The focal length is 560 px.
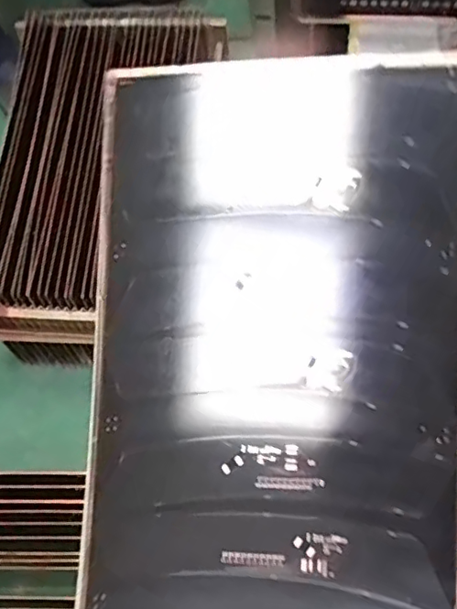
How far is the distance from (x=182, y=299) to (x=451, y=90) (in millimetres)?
224

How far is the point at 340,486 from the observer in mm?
347

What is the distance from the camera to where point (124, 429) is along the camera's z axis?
381 mm

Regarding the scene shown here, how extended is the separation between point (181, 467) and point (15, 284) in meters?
0.648

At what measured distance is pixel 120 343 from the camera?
15.74 inches

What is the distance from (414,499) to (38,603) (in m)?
0.557

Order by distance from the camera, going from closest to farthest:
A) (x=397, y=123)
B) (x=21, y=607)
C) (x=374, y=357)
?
(x=374, y=357)
(x=397, y=123)
(x=21, y=607)

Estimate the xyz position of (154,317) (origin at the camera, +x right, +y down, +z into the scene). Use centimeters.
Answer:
(-5.1, 1.6, 40.2)

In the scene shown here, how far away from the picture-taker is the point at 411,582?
315mm

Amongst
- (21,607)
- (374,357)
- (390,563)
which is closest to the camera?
(390,563)

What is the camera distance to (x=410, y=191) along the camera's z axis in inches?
15.85

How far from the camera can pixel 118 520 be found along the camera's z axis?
35.6 centimetres

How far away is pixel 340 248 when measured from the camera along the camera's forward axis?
1.294 ft

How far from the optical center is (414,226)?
0.396m

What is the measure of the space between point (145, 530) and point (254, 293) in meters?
0.177

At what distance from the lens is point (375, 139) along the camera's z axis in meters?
0.410

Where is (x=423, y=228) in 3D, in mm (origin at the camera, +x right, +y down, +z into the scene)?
(132, -43, 395)

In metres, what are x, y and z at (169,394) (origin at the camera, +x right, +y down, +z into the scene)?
(-0.040, 0.067, 0.386)

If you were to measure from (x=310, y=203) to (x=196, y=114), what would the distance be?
0.330 feet

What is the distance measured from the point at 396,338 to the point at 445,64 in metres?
0.186

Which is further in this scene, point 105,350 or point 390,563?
point 105,350

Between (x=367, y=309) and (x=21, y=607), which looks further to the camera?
(x=21, y=607)

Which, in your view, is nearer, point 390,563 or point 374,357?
point 390,563
